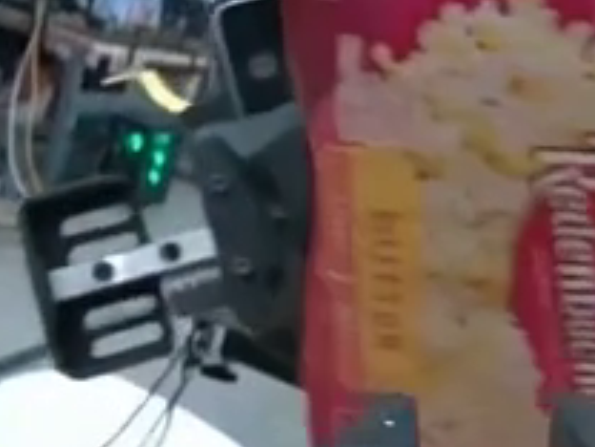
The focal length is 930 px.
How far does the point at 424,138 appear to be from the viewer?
17.9cm

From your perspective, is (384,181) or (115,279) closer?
(384,181)

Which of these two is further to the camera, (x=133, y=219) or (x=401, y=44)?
(x=133, y=219)

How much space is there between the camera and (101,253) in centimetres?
28.3

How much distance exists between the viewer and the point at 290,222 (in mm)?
241

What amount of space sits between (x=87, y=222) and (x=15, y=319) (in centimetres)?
318.8

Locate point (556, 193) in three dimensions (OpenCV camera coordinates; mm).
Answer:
(51, -6, 177)

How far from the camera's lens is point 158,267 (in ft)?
0.895

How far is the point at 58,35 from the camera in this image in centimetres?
468.8

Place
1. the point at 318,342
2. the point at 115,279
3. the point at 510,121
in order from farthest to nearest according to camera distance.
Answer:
the point at 115,279
the point at 318,342
the point at 510,121

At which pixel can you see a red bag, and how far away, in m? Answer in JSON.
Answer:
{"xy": [542, 193], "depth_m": 0.177}

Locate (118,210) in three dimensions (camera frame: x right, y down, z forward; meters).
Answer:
(-0.053, -0.003, 0.287)

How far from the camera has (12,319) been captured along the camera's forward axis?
130.49 inches

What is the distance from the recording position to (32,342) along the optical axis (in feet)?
10.435

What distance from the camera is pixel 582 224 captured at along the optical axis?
17.8 cm

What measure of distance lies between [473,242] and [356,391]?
43 millimetres

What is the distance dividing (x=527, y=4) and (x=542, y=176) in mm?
32

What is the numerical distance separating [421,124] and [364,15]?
2.3 centimetres
